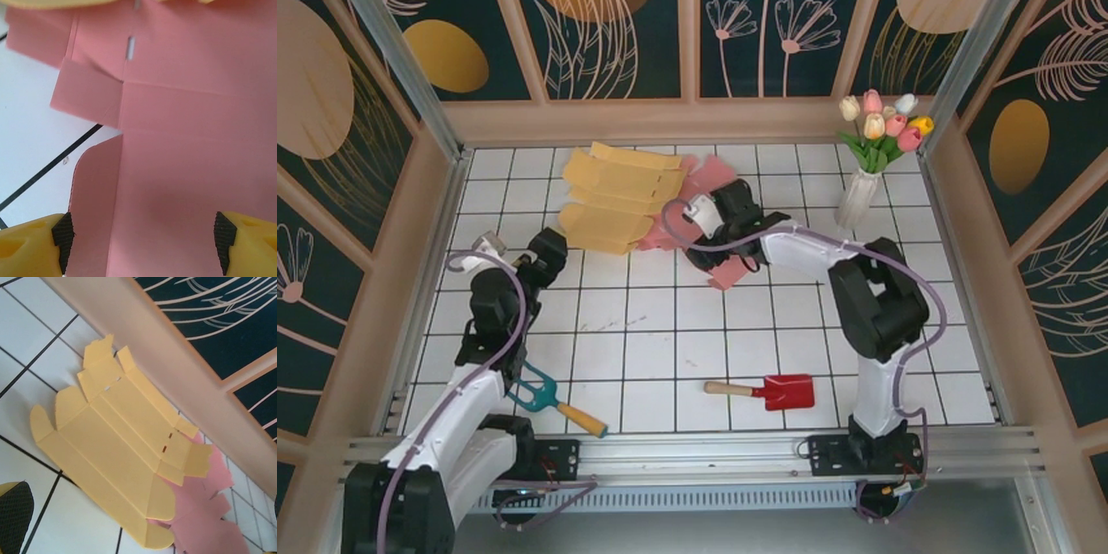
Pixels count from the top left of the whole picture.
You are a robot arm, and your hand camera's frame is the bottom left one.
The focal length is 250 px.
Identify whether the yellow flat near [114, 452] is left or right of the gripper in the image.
Left, as far as I can tell.
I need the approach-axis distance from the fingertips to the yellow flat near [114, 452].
Roughly 22 cm.
